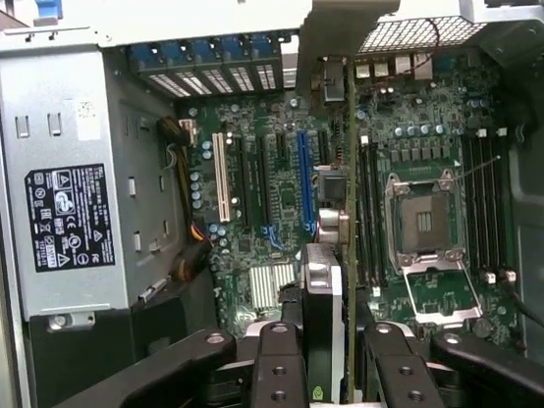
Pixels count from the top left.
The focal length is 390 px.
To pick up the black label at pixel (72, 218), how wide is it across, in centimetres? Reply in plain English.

The width of the black label at pixel (72, 218) is 5.0 cm.

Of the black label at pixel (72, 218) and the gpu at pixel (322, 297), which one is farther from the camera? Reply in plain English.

Of the pair the gpu at pixel (322, 297) and the black label at pixel (72, 218), the one farther out is the black label.

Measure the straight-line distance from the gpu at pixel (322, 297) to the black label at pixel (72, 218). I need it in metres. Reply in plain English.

The straight-line distance between the gpu at pixel (322, 297) and the black label at pixel (72, 218) is 0.191 m.

